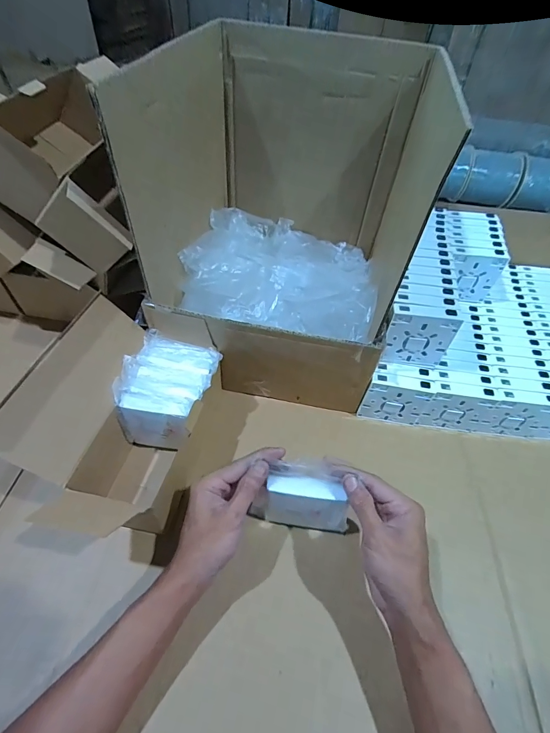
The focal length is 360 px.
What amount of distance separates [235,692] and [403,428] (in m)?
0.39

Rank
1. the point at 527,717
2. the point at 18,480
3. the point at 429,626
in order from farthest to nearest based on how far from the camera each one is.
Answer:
the point at 18,480 > the point at 527,717 > the point at 429,626

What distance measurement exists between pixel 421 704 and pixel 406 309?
1.250 ft

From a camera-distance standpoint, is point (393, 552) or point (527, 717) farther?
point (527, 717)

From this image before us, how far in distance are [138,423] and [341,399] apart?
28.1cm

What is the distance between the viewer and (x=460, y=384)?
0.48 m

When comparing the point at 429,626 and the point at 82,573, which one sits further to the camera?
the point at 82,573

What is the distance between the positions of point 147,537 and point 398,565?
27.7 cm

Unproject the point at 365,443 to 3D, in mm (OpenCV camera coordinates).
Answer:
(145, 124, 570)

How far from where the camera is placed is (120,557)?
1.327 ft

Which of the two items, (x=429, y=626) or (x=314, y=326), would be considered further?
(x=314, y=326)

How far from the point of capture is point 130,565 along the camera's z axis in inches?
15.78

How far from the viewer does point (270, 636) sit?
1.260 ft

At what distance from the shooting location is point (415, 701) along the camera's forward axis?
29.4 centimetres

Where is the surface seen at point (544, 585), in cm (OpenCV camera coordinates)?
(31.2, 25.4, 40.8)

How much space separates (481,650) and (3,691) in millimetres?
460

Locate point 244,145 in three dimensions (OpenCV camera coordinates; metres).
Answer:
(-0.046, -0.341, 0.554)

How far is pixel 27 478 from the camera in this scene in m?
0.45

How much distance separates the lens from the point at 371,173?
1.849 feet

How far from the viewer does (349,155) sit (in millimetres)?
544

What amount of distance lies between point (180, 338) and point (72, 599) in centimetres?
31.3

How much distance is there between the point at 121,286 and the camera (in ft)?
1.86

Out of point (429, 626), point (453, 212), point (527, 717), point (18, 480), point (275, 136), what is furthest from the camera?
point (453, 212)
